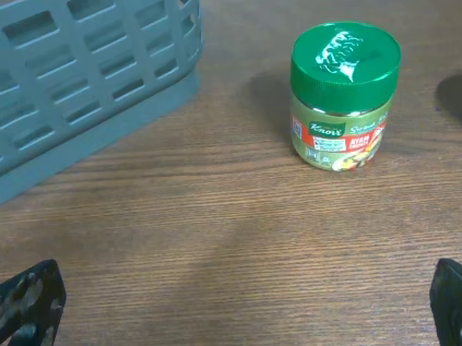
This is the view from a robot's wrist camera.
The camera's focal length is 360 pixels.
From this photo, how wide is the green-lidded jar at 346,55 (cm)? 6.0 centimetres.
